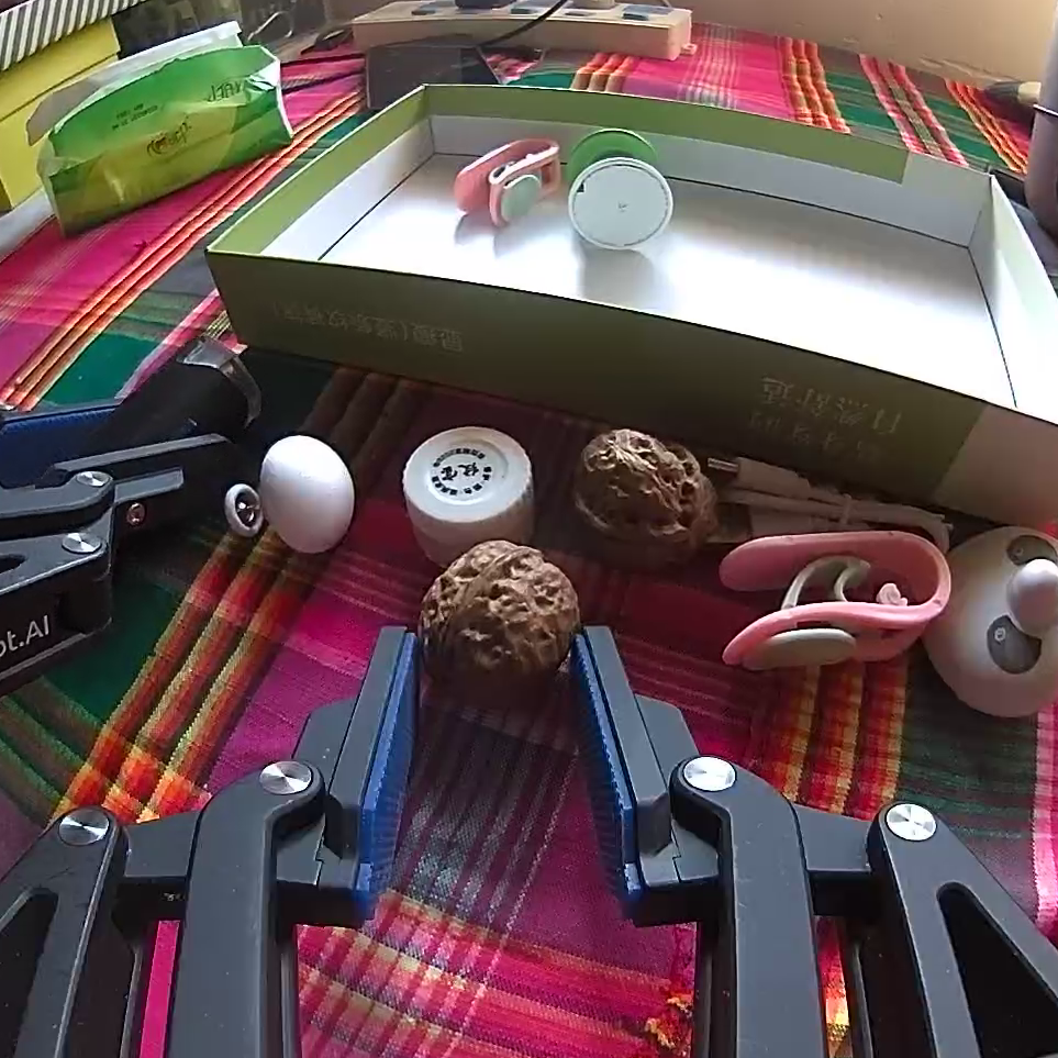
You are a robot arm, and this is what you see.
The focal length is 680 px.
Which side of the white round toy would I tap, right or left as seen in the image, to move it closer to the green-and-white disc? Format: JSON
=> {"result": "right"}
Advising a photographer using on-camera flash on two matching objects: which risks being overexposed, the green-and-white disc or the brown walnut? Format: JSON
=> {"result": "the brown walnut"}
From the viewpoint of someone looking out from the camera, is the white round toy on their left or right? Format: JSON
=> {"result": "right"}
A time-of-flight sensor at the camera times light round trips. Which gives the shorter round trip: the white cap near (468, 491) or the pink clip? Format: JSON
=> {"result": "the white cap"}
